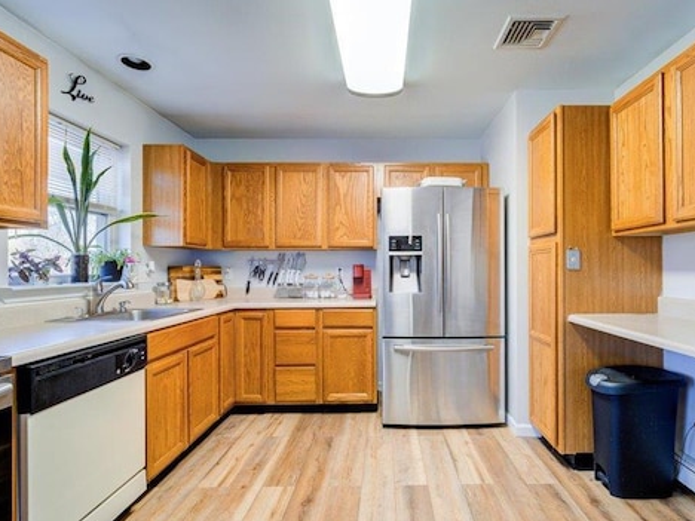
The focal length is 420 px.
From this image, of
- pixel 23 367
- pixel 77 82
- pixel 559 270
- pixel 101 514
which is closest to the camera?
pixel 23 367

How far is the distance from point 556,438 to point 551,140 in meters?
1.80

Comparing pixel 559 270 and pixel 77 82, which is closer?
pixel 559 270

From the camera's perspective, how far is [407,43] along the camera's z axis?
2.34 m

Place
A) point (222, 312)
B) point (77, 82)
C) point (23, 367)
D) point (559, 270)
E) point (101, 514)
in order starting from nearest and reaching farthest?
point (23, 367)
point (101, 514)
point (559, 270)
point (77, 82)
point (222, 312)

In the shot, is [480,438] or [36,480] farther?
[480,438]

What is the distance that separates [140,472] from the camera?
2.24 m

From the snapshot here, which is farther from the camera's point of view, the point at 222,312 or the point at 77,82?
the point at 222,312

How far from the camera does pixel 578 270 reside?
2.30 meters

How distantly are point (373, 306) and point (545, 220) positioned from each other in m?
1.55

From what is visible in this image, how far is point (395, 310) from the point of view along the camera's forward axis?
314 centimetres

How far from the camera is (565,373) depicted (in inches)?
90.2

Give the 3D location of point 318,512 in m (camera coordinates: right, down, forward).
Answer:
(-0.13, 1.24, 2.04)

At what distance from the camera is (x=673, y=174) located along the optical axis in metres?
1.74

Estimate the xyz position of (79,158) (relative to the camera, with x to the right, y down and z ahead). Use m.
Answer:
(-1.71, -0.66, 2.94)

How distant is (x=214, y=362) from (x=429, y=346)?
1.59m

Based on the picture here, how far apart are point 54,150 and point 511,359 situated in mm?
3310

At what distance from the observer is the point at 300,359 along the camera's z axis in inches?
138

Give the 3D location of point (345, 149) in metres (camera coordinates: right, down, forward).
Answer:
(0.00, -1.13, 4.28)

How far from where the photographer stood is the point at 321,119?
144 inches

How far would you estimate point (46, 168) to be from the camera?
213 centimetres

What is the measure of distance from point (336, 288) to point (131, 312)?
188cm

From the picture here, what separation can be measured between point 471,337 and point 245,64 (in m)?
2.42
